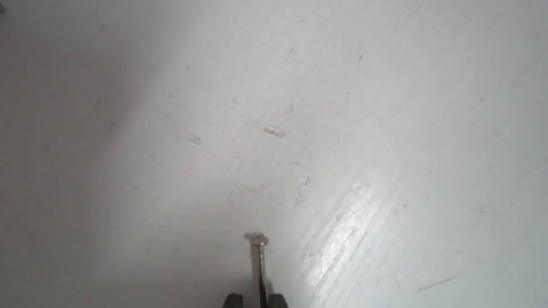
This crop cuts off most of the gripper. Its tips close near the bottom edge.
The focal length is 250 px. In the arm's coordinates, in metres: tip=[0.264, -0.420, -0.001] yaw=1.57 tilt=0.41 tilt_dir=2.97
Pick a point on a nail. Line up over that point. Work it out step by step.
Nail: pixel (263, 288)
Going straight down, the gripper lands at: (258, 305)
Gap right in the picture ≈ 0.001 m
Gap up in the picture ≈ 0.012 m
Picture right, in the arm's axes = (cos(yaw), sin(yaw)) = (cos(1.57), sin(1.57)) = (0.001, 1.000)
Picture up, in the arm's axes = (-sin(yaw), cos(yaw)) = (-1.000, 0.001)
Move = gap right * picture right + gap up * picture up = 0.001 * (0.001, 1.000) + 0.012 * (-1.000, 0.001) = (-0.012, 0.001) m
Goal = tip + move = (0.264, -0.420) + (-0.012, 0.001) = (0.252, -0.419) m
Distance to move = sqrt((-0.012)^2 + 0.001^2) = 0.012 m
Lined up before the move (within 0.02 m)? 0.012 < 0.02, so yes
